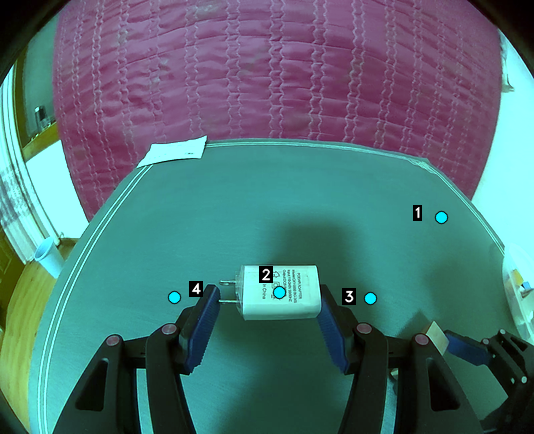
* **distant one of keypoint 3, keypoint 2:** keypoint 3
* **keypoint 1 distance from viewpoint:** 26 cm
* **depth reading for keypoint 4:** 16 cm
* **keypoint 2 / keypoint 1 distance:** 34 cm
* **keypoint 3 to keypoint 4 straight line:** 18 cm
